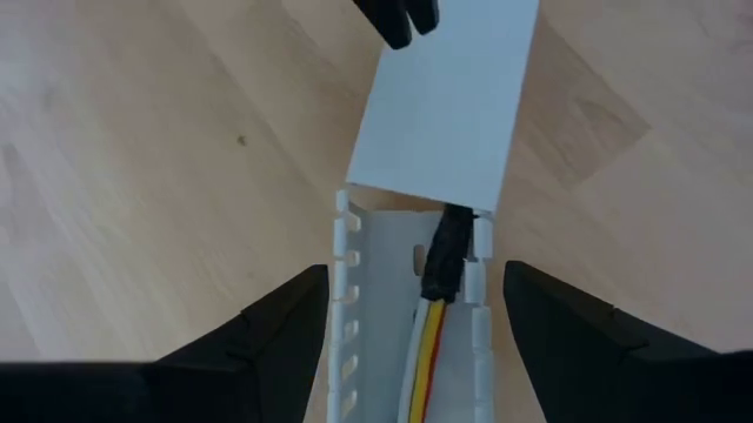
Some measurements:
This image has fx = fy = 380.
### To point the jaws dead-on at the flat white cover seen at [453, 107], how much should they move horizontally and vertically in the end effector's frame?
Right 1.4 cm and up 4.6 cm

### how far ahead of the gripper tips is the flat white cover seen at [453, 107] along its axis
Roughly 3.5 cm

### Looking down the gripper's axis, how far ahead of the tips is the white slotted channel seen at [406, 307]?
Roughly 4.2 cm

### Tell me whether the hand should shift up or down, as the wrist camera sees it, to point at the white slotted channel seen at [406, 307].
Down

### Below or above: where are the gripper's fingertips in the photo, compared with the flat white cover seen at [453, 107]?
Below

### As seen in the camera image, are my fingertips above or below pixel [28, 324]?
Above

